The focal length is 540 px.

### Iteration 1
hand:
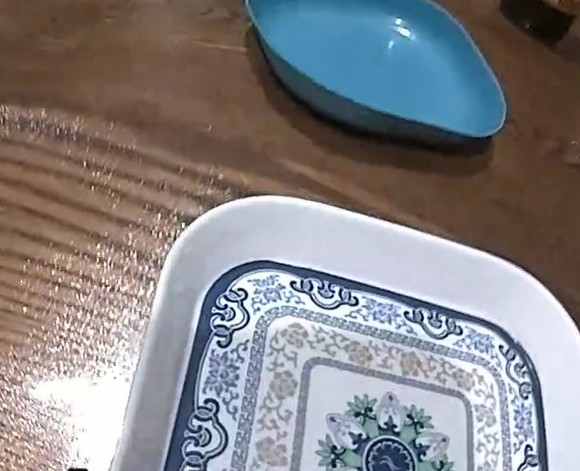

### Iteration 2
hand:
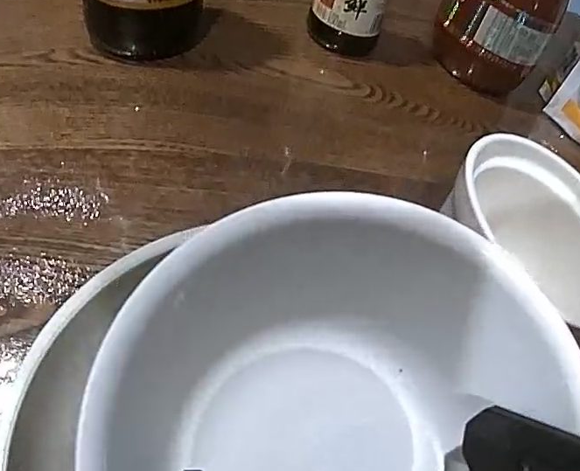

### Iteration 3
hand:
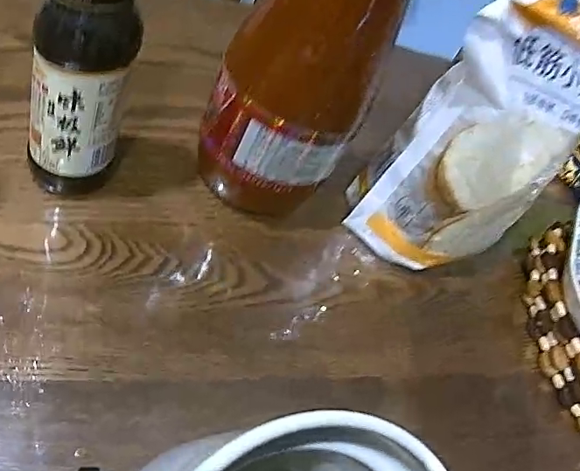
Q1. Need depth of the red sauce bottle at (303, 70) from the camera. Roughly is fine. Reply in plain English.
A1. Maybe 0.22 m.

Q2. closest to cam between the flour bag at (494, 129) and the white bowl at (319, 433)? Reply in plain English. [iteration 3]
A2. I'd say the white bowl.

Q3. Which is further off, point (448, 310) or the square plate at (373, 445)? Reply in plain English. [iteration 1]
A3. It would be point (448, 310).

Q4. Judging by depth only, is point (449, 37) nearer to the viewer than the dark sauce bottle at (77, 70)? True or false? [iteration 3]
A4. False.

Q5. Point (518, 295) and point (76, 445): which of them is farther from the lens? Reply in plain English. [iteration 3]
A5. Point (518, 295), I'd say.

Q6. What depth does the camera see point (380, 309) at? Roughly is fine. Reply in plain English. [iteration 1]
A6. About 0.17 m from the camera.

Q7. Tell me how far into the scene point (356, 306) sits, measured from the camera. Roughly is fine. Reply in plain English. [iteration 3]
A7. It's roughly 0.29 m from the lens.

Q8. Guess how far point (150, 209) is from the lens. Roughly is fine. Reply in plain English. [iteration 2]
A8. Estimated at 0.21 m.

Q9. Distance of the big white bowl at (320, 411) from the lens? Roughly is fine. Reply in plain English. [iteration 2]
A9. That's 0.14 m.

